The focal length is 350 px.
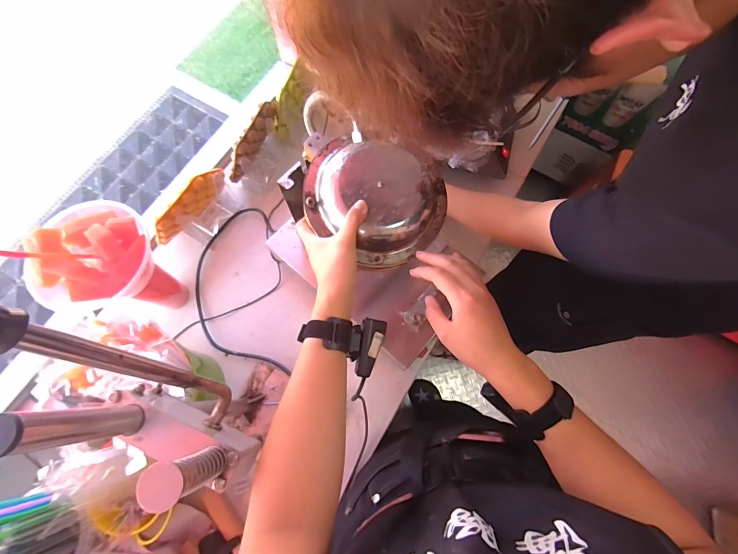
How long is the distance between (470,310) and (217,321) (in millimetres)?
513

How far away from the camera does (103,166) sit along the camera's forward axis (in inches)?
76.91

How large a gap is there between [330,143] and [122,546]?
0.639m

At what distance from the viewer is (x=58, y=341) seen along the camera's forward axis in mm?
204

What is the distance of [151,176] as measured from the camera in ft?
6.431

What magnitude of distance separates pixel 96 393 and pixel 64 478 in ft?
0.371

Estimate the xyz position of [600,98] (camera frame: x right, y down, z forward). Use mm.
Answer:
(811, -629, 1220)

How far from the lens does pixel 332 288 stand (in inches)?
15.69

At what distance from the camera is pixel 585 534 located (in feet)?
0.848

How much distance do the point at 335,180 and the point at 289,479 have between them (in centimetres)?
33.1

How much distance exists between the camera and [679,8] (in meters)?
0.150

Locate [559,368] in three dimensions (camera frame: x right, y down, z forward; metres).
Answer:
(0.761, 0.364, 1.391)

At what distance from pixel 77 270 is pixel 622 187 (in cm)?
62.5

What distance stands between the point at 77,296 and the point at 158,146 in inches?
74.04

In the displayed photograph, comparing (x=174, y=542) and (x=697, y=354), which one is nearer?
(x=174, y=542)

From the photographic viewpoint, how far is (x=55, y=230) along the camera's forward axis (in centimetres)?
46.7

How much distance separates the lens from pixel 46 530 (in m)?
0.417

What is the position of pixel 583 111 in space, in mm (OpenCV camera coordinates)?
(807, -621, 1306)

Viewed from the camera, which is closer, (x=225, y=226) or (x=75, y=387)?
(x=75, y=387)

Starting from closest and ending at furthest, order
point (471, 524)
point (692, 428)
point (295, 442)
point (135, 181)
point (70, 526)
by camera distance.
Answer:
point (471, 524), point (295, 442), point (70, 526), point (692, 428), point (135, 181)

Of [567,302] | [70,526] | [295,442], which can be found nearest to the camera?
[295,442]

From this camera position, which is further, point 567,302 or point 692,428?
point 692,428

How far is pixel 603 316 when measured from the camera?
0.679 meters
